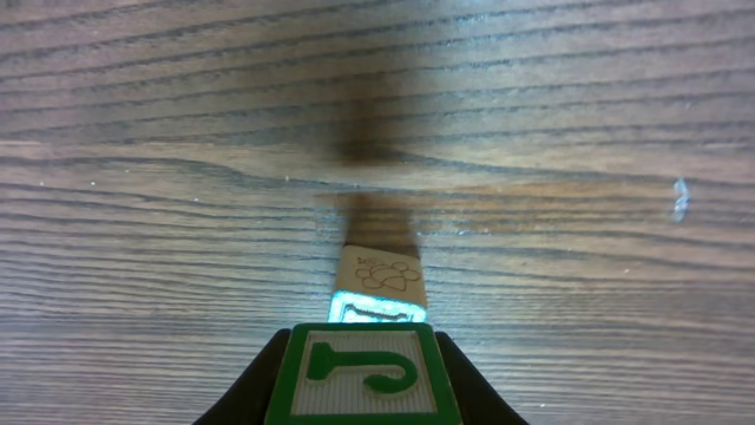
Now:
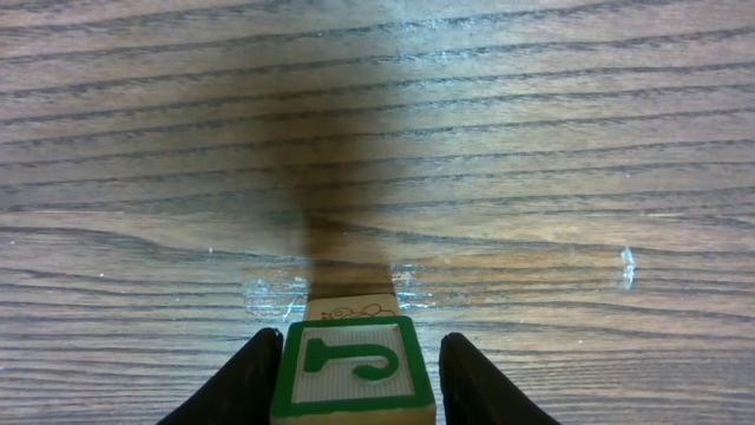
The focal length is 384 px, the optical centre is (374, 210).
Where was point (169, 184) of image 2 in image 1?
[251, 118]
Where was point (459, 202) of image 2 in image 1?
[513, 133]
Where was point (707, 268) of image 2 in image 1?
out of view
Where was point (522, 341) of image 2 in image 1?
[568, 268]
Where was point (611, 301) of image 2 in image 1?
[661, 232]
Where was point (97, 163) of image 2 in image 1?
[191, 100]
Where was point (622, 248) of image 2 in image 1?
[675, 179]
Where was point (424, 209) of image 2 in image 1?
[479, 140]
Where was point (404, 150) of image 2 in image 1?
[462, 83]
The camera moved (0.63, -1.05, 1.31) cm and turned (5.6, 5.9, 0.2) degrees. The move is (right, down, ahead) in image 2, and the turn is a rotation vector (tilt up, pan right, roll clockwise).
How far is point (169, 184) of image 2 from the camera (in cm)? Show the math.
In image 1: (251, 118)
Lens distortion: small
Without the rotation = (251, 118) rotated by (-5.6, -5.9, -0.2) degrees = (208, 155)
Parallax in x = 208 - 169 = 39 px
Pixels from centre = 208 - 374 = -166 px
Depth = (focal length * move right - pixels from centre * move ahead) / parallax = (384 * 0.63 - (-166) * 1.31) / 39 = (241.92 - (-217.46)) / 39 = 459.38 / 39 = 11.8 cm
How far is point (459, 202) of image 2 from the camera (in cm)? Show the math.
In image 1: (513, 133)
Lens distortion: small
Without the rotation = (513, 133) rotated by (-5.6, -5.9, -0.2) degrees = (468, 173)
Parallax in y = 173 - 202 = -29 px
Pixels from centre = 173 - 210 = -37 px
Depth = (focal length * move down - pixels from centre * move ahead) / parallax = (384 * (-1.05) - (-37) * 1.31) / (-29) = (-403.2 - (-48.47)) / (-29) = -354.73 / (-29) = 12.2 cm
